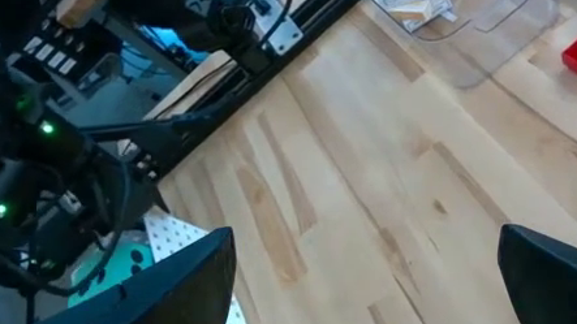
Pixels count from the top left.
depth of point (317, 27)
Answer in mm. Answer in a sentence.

The camera is separated from point (317, 27) by 684 mm.

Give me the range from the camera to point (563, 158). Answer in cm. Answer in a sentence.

The distance between the lens and point (563, 158) is 38.9 cm.

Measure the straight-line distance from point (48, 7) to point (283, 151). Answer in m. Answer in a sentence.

The direct distance between point (48, 7) and point (283, 151) works out to 1.395 m.

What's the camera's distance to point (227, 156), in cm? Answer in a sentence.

The distance between the lens and point (227, 156) is 69.8 cm.

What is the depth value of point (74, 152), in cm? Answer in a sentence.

Along the camera's viewing axis, point (74, 152) is 44.8 cm out.

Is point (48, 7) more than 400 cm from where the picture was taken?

no

